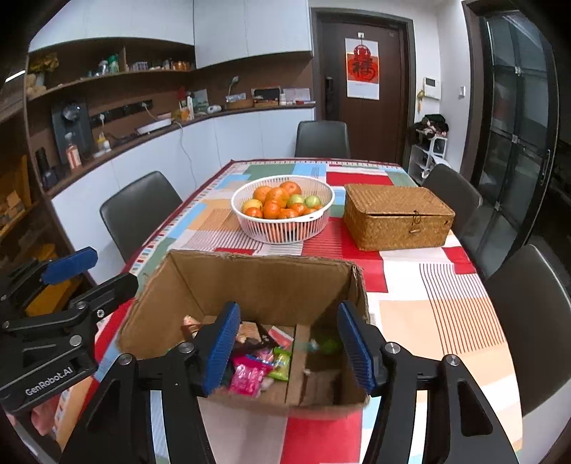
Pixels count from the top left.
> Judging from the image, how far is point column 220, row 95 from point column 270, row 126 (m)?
0.701 meters
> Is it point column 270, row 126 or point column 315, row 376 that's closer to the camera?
point column 315, row 376
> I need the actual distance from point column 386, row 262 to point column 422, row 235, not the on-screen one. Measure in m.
0.116 meters
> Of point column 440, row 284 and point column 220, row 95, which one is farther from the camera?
point column 220, row 95
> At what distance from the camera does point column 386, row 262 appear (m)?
0.422 meters
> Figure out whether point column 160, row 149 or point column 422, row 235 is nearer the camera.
point column 422, row 235
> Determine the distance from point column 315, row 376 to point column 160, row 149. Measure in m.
1.393 meters
